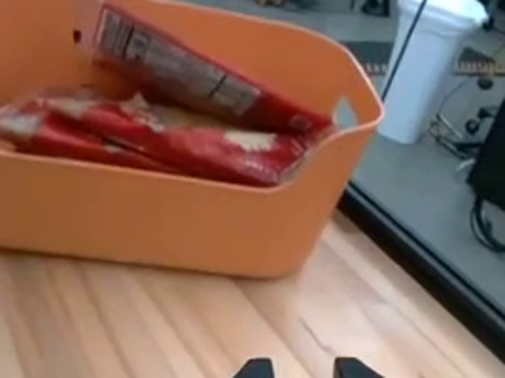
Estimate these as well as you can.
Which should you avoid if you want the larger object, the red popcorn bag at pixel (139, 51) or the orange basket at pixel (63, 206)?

The red popcorn bag.

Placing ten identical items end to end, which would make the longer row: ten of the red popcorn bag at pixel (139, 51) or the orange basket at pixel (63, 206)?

The orange basket.

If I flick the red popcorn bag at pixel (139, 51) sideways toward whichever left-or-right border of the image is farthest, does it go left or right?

Right.

